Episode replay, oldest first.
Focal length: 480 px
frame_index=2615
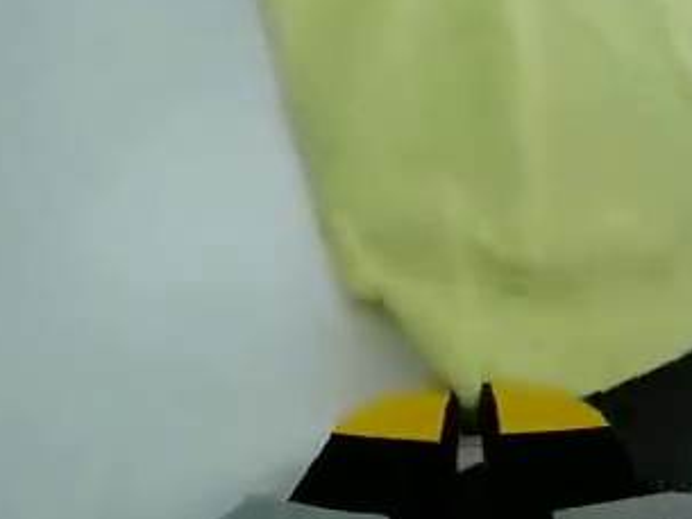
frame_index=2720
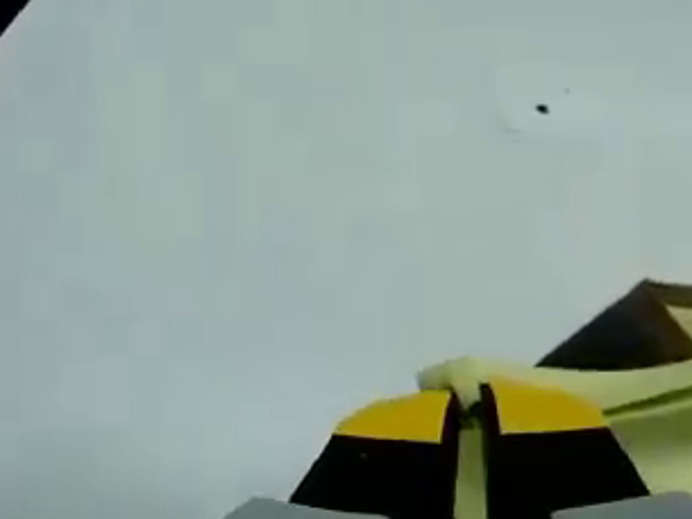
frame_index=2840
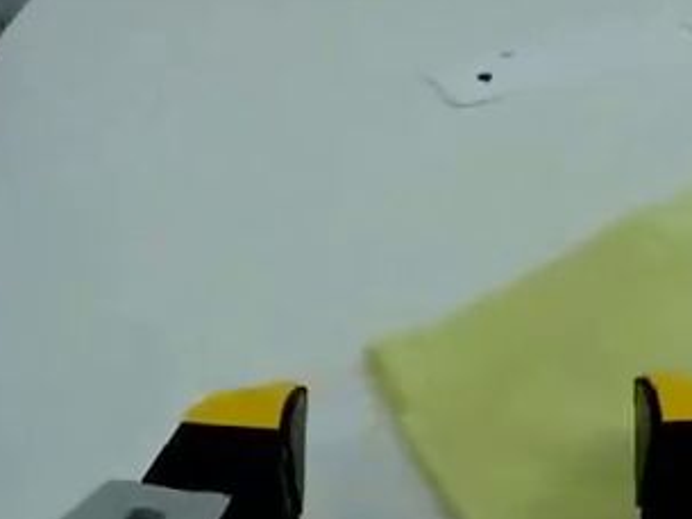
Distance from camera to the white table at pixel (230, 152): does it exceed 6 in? yes
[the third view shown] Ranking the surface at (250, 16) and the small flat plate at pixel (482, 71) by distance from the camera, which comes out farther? The surface at (250, 16) lies farther out.
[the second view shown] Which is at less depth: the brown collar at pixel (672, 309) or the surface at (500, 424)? the surface at (500, 424)
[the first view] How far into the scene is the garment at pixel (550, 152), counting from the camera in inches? Roughly 6.2 in.
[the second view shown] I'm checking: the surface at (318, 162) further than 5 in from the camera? yes
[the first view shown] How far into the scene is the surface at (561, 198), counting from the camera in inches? It's about 6.0 in away.
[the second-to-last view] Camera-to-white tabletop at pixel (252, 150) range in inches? 10.7 in from the camera.
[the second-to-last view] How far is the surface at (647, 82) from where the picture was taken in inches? 12.6 in.
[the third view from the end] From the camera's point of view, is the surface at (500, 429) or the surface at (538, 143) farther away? The surface at (538, 143) lies farther out.
